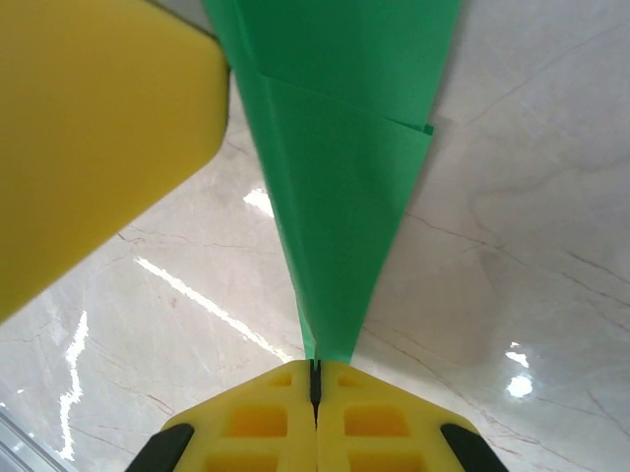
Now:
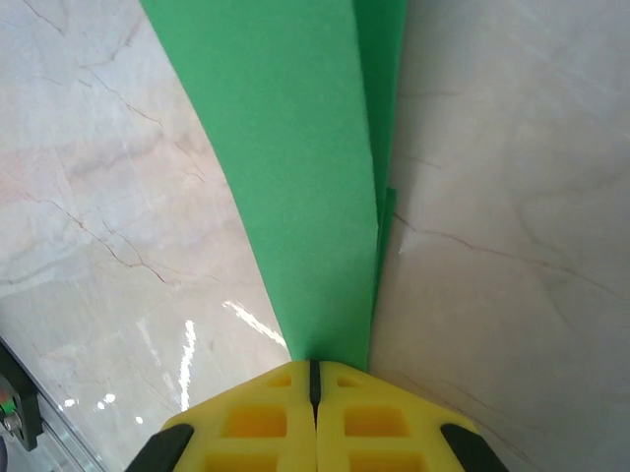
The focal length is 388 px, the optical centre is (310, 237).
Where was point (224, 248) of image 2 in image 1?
[200, 211]
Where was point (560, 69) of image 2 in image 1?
[514, 100]
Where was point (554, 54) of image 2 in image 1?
[512, 88]
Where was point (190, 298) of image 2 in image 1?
[154, 256]
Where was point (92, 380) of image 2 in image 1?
[16, 338]
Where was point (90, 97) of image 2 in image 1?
hidden
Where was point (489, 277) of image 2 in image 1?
[441, 251]
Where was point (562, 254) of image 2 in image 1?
[496, 236]
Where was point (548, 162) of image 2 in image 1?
[496, 168]
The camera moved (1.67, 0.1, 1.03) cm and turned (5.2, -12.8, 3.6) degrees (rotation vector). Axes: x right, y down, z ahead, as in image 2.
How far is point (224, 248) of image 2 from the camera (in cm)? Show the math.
Same point in image 1: (200, 211)
Lens distortion: small
Without the rotation = (200, 211) rotated by (-5.2, 12.8, -3.6) degrees = (289, 251)
Disparity in x = 289 − 224 = 65 px
Pixels from centre = 289 − 310 = -21 px
Depth = (focal length × move right − pixels from centre × move ahead) / disparity = (388 × 1.67 − (-21) × 1.03) / 65 = (647.96 − (-21.63)) / 65 = 669.59 / 65 = 10.3 cm
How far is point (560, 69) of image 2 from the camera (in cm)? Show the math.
Same point in image 1: (514, 100)
Lens distortion: small
Without the rotation = (514, 100) rotated by (-5.2, 12.8, -3.6) degrees = (623, 104)
Disparity in x = 623 − 560 = 63 px
Pixels from centre = 623 − 310 = 313 px
Depth = (focal length × move right − pixels from centre × move ahead) / disparity = (388 × 1.67 − 313 × 1.03) / 63 = (647.96 − 322.39) / 63 = 325.57 / 63 = 5.2 cm
